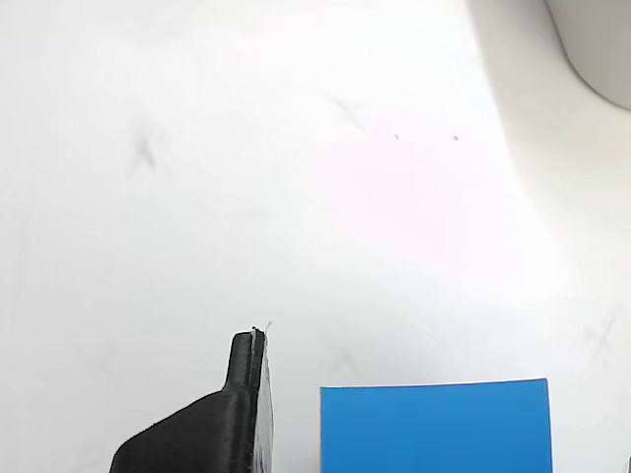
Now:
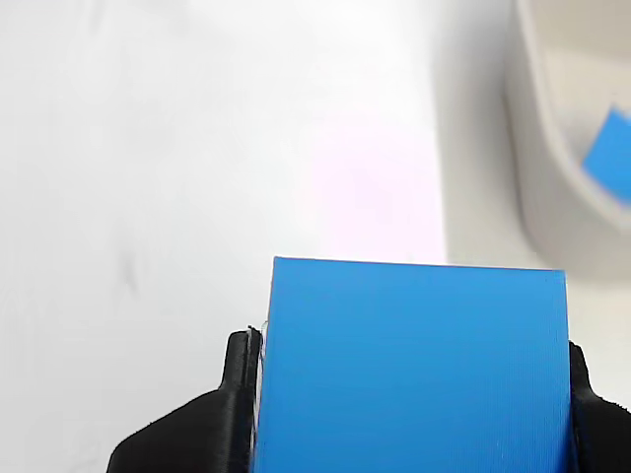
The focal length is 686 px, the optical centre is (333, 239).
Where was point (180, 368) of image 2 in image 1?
[219, 225]
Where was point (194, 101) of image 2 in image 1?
out of view
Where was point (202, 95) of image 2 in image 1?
out of view
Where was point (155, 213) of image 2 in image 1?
[184, 74]
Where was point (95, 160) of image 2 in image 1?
[116, 36]
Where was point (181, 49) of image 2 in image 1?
out of view
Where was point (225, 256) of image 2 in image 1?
[264, 105]
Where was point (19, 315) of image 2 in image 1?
[33, 198]
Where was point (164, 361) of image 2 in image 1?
[199, 220]
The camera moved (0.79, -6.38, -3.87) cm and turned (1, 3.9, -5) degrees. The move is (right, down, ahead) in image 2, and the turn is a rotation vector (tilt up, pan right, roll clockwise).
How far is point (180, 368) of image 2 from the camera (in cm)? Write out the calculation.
Same point in image 1: (219, 225)
Lens distortion: too large to triangulate
Depth by eye ≈ 29.7 cm
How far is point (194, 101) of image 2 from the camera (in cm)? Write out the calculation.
Same point in image 1: out of view, so can't triangulate
Depth by eye ≈ 36.2 cm
